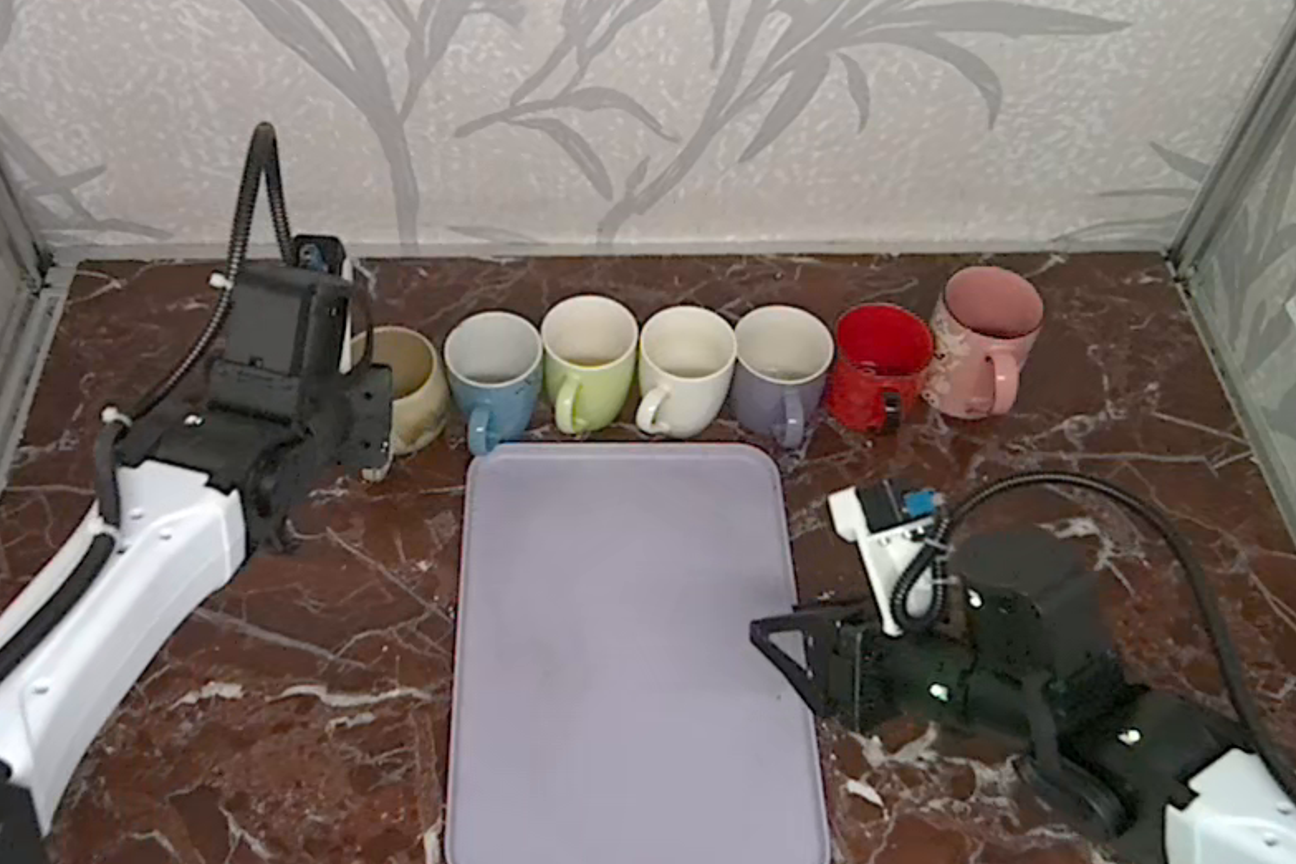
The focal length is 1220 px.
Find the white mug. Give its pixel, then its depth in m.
(686, 353), 1.076 m
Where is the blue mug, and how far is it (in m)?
(494, 358), 1.055 m
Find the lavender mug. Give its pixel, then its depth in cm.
(783, 351), 107.9 cm
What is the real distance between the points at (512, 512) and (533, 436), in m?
0.084
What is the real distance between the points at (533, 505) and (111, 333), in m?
0.460
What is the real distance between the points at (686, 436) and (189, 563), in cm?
60.7
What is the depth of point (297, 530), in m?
1.033
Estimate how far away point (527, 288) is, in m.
1.222
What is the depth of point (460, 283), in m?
1.223
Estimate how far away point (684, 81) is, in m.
1.135
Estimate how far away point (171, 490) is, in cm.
57.6
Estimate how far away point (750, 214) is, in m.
1.253
